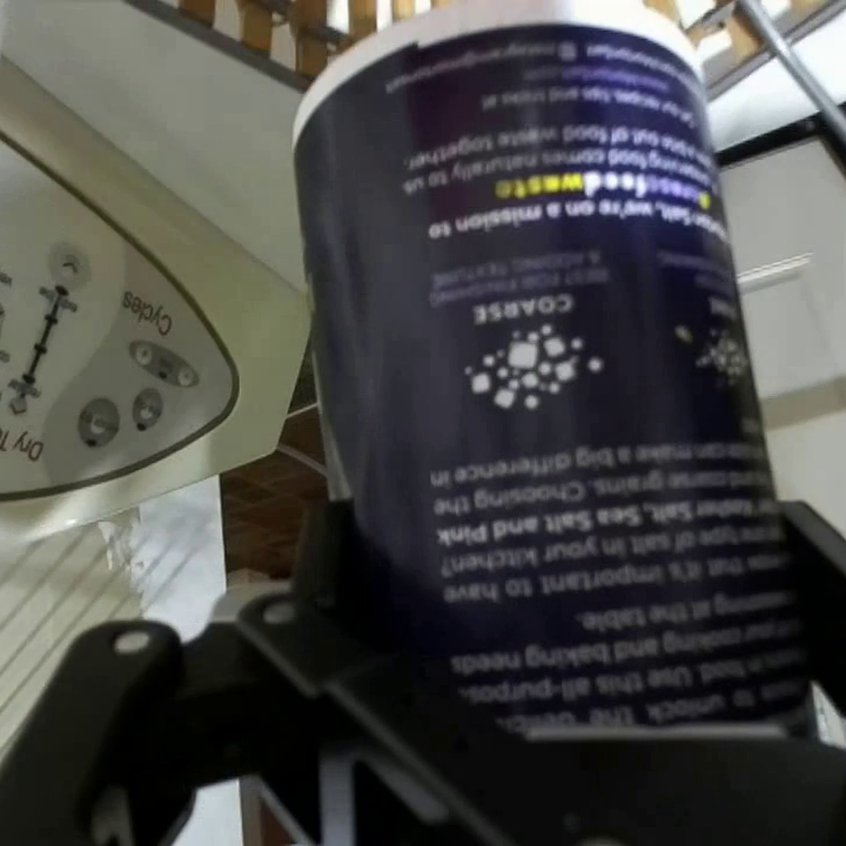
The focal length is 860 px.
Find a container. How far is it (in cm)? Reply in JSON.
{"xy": [545, 307], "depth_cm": 12.6}
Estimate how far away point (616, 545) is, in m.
0.120
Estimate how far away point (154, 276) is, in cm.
38.8
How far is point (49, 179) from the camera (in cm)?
33.6
